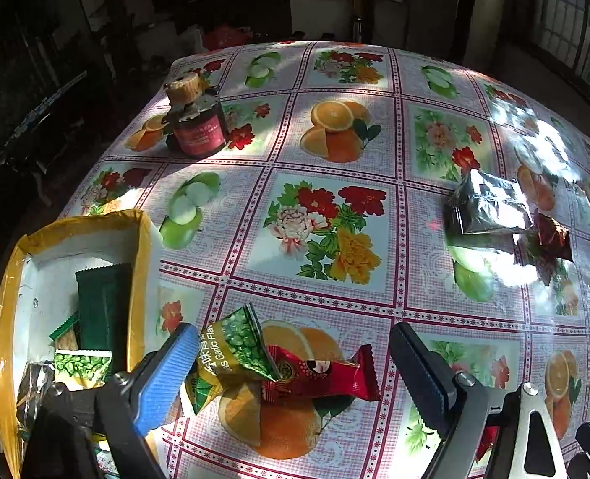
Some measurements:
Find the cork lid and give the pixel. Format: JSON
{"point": [184, 90]}
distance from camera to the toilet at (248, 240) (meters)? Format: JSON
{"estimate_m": null}
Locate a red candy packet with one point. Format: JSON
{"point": [321, 376]}
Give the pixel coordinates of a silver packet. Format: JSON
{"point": [489, 208]}
